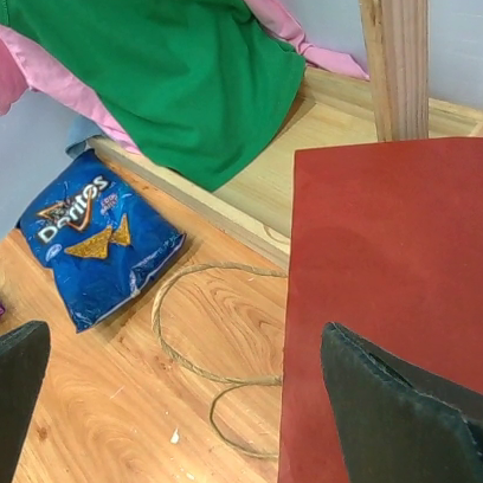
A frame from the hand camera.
50 cm forward along the gripper axis — would that still leave it short of the wooden post?
A: Yes B: No
B
The gripper needs to line up with the wooden post; what side-to-side move does that take?
A: right by 12.5 cm B: left by 12.5 cm
A
